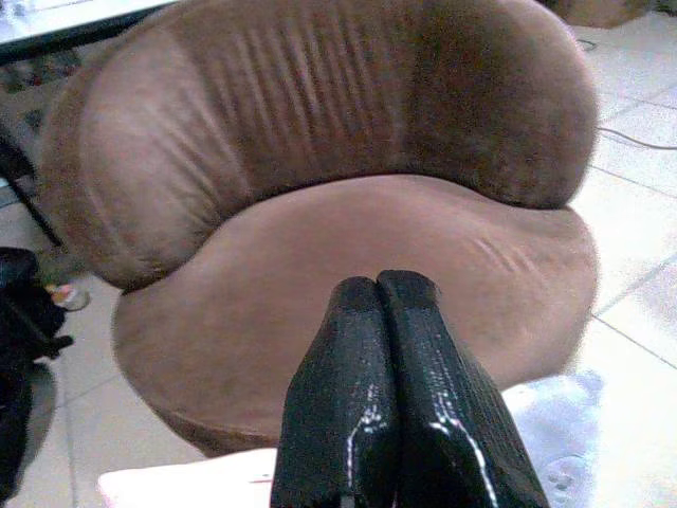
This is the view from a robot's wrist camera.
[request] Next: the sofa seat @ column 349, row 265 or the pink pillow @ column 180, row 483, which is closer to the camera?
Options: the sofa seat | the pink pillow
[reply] the pink pillow
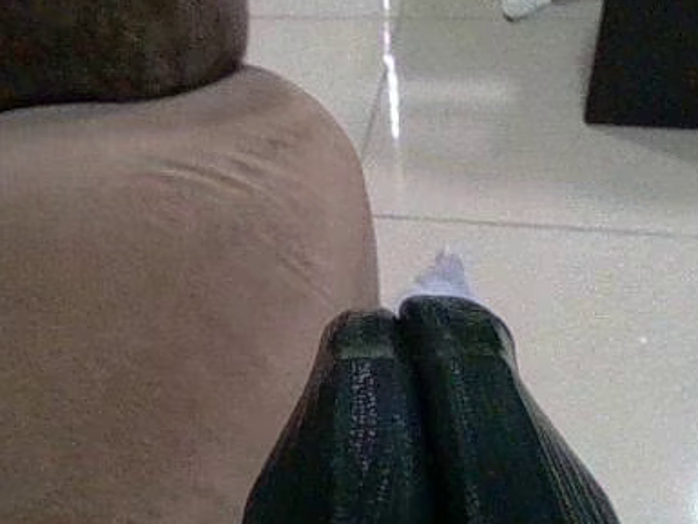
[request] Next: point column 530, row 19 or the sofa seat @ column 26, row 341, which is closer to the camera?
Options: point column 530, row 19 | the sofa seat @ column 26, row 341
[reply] the sofa seat @ column 26, row 341
